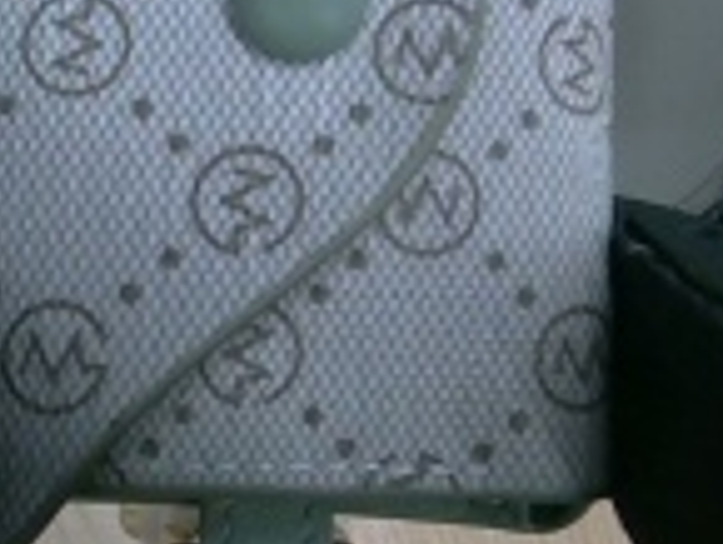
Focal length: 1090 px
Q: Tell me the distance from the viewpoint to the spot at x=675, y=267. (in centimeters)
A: about 8.8 cm
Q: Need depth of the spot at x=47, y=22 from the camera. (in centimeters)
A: about 8.0 cm
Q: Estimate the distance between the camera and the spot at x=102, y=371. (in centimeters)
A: about 8.4 cm
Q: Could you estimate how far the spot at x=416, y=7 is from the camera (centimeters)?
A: about 8.5 cm
